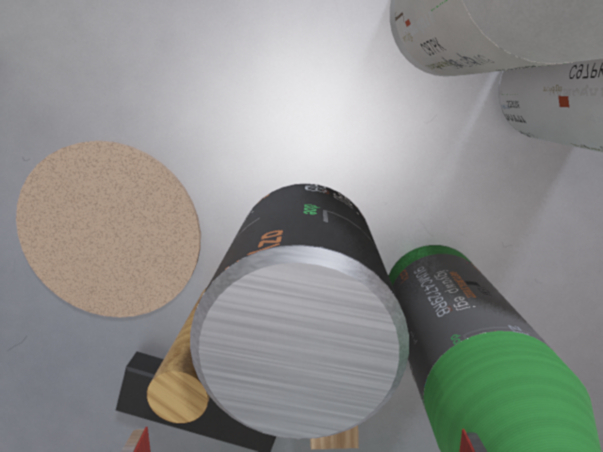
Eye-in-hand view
The camera is separated from the surface at (47, 285) by 259mm.
As the crow flies, the surface at (47, 285) to the bottle at (485, 362) is 238mm.
The bottle at (485, 362) sits 145mm from the camera.
Measured from the camera, the can at (301, 319) is 142mm away.
Between the cylinder at (178, 381) and the surface at (400, 362), the more distant from the lens is the cylinder at (178, 381).
